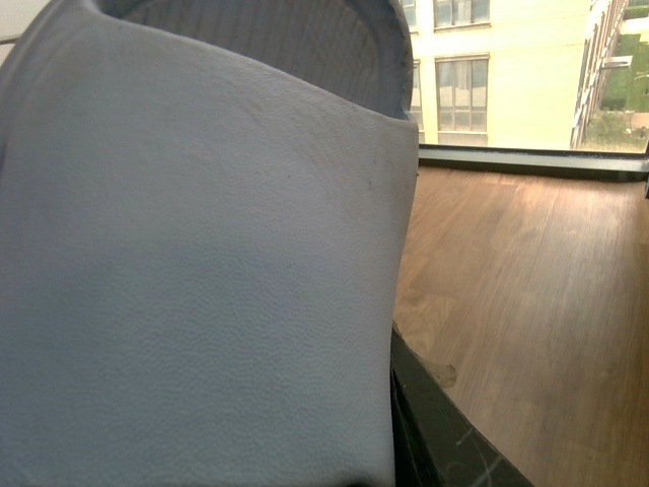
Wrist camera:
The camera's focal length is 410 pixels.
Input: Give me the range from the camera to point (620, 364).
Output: Depth: 601 mm.
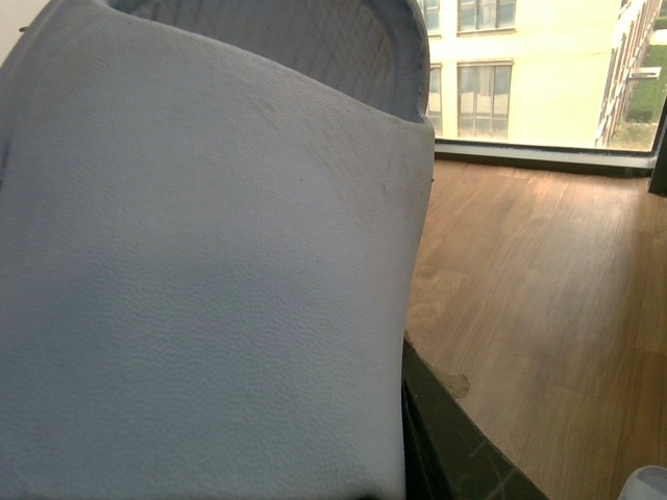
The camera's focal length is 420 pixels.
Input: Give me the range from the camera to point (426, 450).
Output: Depth: 63 mm.
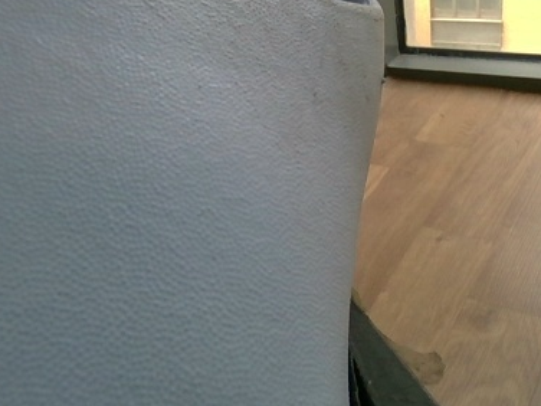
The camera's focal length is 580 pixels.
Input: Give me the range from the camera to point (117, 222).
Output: Depth: 63 mm.
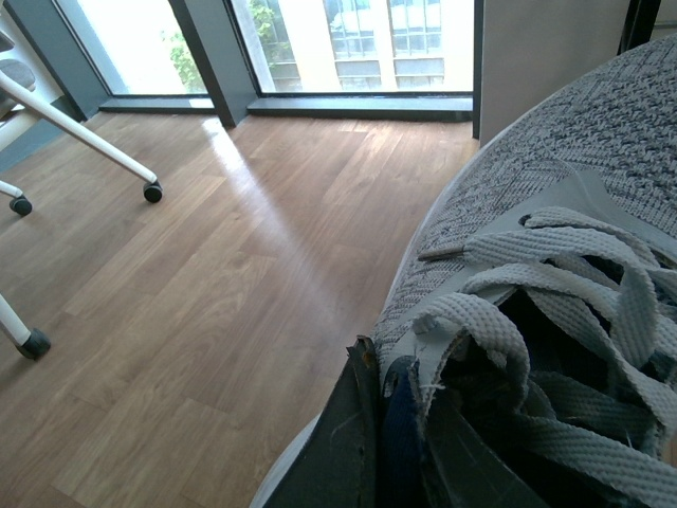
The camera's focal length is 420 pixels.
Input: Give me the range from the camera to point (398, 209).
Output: Depth: 994 mm.
